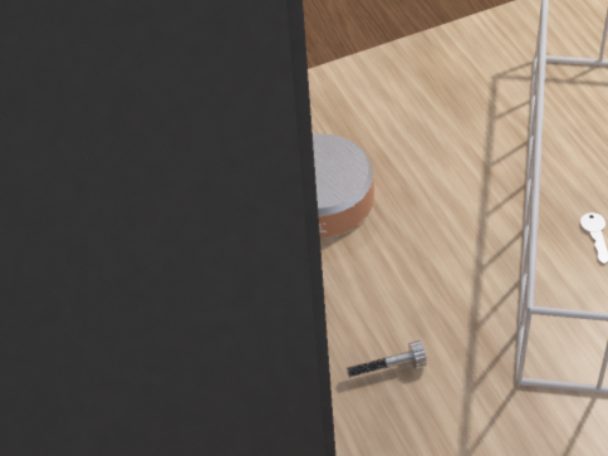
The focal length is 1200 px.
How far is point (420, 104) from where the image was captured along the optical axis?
1.010 m

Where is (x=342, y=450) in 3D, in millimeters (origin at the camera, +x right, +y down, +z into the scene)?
(26, 149, 806)

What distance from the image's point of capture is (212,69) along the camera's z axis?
433 mm

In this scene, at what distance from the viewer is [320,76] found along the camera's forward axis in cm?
103.9

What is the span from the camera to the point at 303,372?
0.602m

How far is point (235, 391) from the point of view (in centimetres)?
59.1

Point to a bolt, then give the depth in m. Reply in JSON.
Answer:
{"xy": [392, 361], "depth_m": 0.834}

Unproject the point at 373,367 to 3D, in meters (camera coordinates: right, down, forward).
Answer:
(0.048, 0.097, 0.832)

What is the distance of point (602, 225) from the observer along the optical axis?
0.912 m

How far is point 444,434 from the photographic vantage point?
2.656 ft

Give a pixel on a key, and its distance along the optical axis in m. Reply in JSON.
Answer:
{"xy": [596, 234], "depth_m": 0.907}

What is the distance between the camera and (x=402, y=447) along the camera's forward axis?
80.5 centimetres
